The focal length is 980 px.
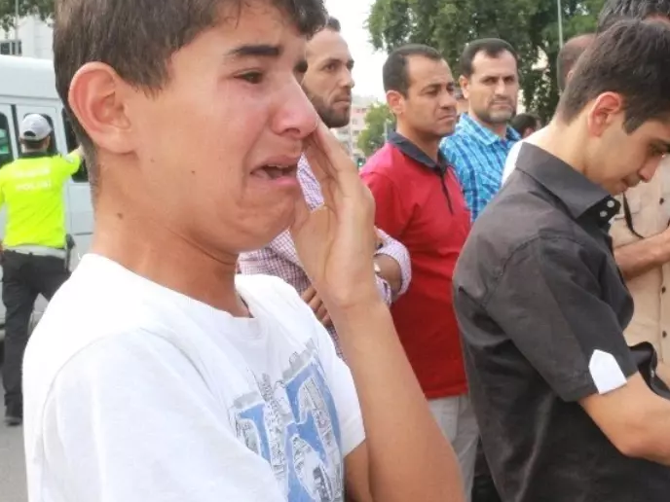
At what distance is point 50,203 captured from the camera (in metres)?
6.85

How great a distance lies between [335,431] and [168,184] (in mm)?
446

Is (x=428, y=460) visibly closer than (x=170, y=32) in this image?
No

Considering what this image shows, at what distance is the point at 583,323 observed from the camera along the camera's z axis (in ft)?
6.44

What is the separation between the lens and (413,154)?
4.12m

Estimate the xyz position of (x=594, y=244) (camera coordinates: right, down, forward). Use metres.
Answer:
(0.54, -0.01, 2.09)

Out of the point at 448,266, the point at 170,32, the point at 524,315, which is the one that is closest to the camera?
the point at 170,32

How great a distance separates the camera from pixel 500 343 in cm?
215

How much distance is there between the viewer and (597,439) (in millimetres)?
2096

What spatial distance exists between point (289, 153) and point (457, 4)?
3466 centimetres

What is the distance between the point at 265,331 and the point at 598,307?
3.04 feet

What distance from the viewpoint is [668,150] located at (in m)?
2.26

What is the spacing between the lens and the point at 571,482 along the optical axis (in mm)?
2132

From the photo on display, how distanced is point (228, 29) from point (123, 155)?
7.9 inches

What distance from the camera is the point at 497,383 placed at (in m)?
2.19

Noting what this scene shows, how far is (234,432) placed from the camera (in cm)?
110

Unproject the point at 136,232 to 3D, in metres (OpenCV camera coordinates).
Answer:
(-0.24, -0.02, 1.20)

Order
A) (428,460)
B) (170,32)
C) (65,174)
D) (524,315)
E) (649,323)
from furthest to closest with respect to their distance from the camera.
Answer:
(65,174) → (649,323) → (524,315) → (428,460) → (170,32)

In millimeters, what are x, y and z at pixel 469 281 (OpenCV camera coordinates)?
(295, 67, 2170)

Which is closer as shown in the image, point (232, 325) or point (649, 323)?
point (232, 325)

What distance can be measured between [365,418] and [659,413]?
845mm

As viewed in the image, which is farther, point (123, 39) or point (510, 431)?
point (510, 431)

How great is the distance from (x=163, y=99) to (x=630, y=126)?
1381mm
